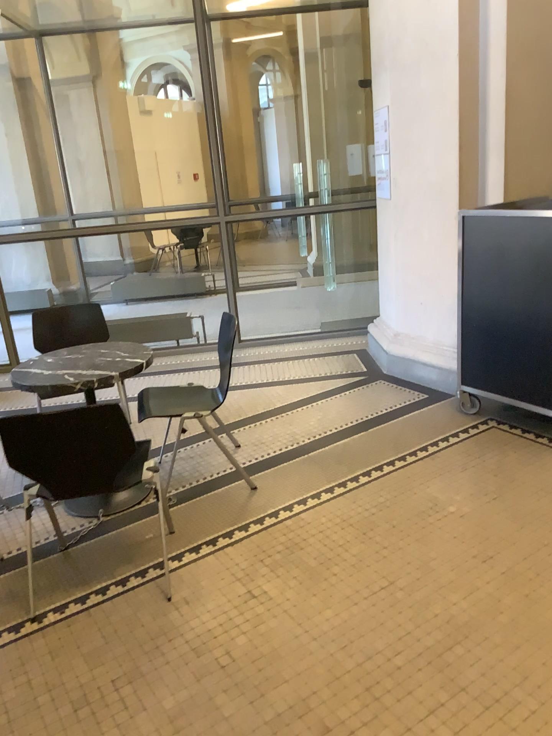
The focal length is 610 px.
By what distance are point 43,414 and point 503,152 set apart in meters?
3.03

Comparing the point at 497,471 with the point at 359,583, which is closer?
the point at 359,583

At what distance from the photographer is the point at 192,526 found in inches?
108

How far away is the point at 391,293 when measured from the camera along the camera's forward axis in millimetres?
4406

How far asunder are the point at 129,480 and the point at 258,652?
78cm

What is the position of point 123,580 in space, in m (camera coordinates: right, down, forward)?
(-0.60, 0.88, 2.42)

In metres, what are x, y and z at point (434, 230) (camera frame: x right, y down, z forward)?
(1.03, -0.84, 3.95)

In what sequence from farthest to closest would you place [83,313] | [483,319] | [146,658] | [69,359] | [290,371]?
[290,371], [83,313], [483,319], [69,359], [146,658]

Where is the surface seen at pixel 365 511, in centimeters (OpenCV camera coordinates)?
(41, 68, 275)

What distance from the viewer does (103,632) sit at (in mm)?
2156

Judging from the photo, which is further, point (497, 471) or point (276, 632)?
point (497, 471)

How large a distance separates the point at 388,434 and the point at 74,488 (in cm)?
188

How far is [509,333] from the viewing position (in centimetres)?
325

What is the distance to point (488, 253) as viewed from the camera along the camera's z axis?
3.22 m

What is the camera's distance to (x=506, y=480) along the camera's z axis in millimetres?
2898

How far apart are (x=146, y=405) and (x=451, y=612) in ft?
6.45

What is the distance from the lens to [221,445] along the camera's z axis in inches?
122

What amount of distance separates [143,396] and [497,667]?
7.39ft

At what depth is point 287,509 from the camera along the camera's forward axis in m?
2.84

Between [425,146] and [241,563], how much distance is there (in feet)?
9.05

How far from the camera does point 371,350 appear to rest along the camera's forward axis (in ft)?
15.4

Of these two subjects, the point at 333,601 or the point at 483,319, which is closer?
the point at 333,601

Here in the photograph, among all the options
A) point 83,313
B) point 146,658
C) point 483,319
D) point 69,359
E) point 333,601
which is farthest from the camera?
point 83,313
